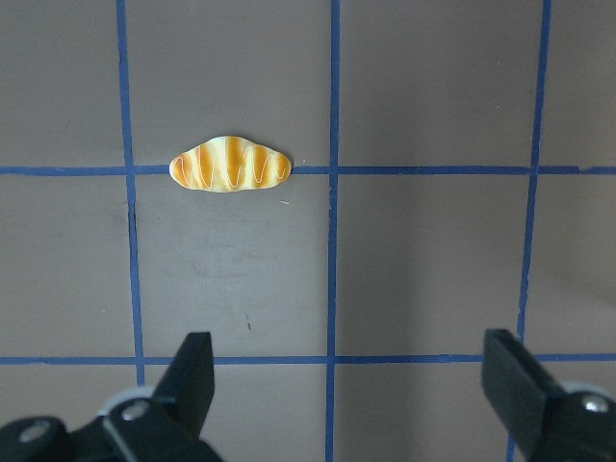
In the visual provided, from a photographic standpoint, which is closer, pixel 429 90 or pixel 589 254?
pixel 429 90

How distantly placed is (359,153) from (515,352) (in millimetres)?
425

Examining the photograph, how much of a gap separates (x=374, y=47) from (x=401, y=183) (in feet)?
0.52

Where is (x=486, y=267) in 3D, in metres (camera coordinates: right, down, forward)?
(0.210, 0.046, 0.556)

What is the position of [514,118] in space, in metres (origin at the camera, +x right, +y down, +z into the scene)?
(0.233, -0.130, 0.528)

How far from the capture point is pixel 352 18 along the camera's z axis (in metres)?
0.51

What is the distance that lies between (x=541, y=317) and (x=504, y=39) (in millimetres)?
339

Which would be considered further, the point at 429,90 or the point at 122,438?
the point at 429,90

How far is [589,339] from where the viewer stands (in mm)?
574

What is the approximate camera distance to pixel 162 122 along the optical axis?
521 millimetres

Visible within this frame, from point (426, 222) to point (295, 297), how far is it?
0.605ft

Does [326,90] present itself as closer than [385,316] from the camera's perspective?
Yes

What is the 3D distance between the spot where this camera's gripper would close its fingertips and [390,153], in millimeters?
401

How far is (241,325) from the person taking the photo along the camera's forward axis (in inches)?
22.11

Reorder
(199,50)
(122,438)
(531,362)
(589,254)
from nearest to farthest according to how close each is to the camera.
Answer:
(122,438)
(531,362)
(199,50)
(589,254)

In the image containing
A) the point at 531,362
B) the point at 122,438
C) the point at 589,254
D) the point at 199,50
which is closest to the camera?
the point at 122,438

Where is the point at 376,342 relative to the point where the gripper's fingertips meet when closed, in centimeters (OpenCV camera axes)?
(6.5, 10.3, 40.9)

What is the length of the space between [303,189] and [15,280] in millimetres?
368

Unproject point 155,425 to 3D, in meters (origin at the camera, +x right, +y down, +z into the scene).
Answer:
(-0.033, 0.040, 0.092)

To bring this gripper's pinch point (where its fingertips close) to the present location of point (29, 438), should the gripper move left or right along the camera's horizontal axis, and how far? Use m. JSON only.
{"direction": "left", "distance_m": 0.068}

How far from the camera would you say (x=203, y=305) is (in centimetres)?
55.6

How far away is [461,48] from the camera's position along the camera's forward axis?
1.688 ft

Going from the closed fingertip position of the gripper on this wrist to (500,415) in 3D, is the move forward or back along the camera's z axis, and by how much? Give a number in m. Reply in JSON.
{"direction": "back", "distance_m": 0.029}

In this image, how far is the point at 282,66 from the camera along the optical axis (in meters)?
0.51

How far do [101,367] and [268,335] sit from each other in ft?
0.70

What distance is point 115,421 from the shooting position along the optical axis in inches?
3.69

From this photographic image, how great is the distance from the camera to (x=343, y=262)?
55.1cm
